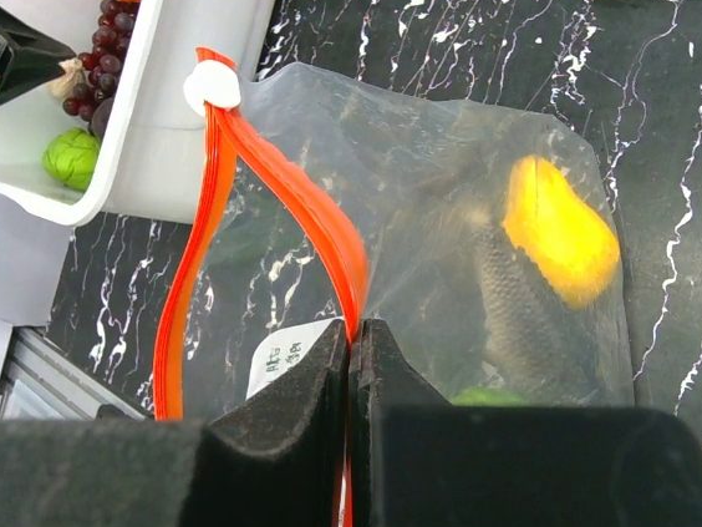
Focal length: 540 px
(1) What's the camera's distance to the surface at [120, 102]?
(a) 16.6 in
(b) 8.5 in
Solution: a
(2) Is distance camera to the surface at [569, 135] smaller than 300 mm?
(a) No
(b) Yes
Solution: a
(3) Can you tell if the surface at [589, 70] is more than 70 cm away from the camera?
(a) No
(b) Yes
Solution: a
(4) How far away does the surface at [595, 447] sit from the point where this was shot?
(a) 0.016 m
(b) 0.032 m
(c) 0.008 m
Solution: b
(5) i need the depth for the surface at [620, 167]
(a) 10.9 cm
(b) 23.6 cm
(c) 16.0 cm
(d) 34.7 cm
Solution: d
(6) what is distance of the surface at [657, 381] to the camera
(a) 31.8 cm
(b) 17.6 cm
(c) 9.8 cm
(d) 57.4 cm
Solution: a
